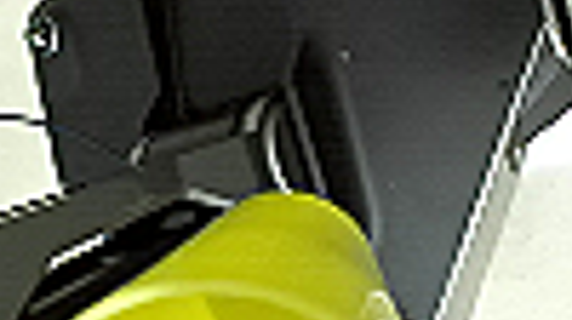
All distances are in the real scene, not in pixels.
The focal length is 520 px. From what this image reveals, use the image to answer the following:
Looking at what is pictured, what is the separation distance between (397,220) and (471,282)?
123 mm

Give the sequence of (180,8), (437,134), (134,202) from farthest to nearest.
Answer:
(180,8) → (437,134) → (134,202)

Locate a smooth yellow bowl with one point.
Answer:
(243, 305)

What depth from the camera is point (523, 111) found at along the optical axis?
1.383 feet

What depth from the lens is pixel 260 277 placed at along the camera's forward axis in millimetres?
110

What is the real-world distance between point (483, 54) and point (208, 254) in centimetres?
37.0

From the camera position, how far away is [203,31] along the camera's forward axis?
627 millimetres

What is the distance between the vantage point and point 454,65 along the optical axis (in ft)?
1.439

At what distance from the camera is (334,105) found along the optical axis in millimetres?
490

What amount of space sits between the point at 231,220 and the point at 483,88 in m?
0.327

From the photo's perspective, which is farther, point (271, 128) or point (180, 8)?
point (180, 8)

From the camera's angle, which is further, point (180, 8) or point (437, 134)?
point (180, 8)

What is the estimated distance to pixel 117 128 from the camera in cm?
67.4

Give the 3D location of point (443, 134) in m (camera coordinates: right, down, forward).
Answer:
(0.139, -0.023, 0.448)

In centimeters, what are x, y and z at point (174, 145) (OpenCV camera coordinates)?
(-11.1, -1.5, 52.3)

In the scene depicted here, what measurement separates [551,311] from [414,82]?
46.9 cm

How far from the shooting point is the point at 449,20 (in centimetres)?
43.8

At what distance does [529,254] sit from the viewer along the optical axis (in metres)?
0.721
